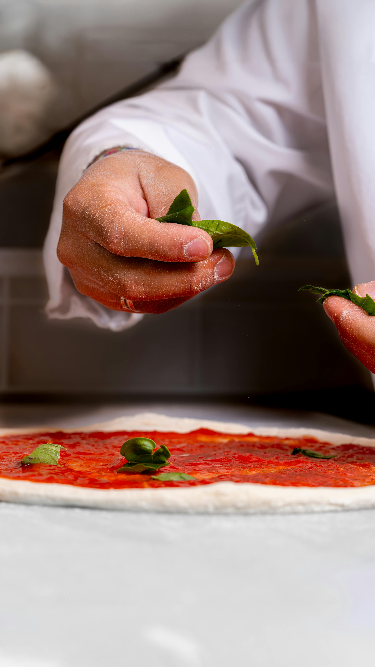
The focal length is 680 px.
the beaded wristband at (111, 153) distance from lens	425 millimeters
